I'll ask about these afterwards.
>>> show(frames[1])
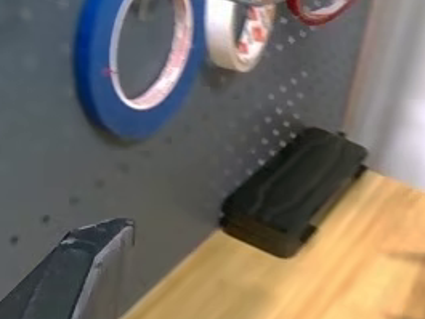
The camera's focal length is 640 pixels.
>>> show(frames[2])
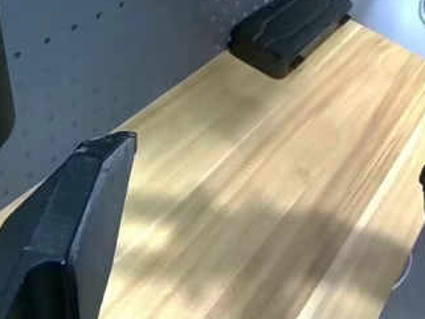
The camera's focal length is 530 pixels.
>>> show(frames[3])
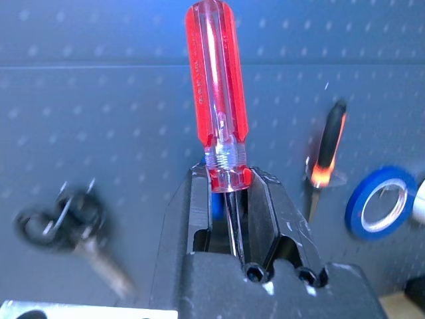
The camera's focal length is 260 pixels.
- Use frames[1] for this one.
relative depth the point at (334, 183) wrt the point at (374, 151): -42.9 cm
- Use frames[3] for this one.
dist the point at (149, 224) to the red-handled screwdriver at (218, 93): 20.1 cm
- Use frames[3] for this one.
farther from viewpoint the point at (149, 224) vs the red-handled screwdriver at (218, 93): the point at (149, 224)
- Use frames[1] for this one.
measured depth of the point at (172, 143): 46.0 cm
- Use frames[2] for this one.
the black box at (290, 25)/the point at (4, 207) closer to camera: the point at (4, 207)
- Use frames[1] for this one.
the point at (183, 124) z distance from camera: 46.3 cm
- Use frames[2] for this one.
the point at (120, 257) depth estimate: 43.0 cm
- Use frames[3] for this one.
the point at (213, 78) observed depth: 12.0 cm
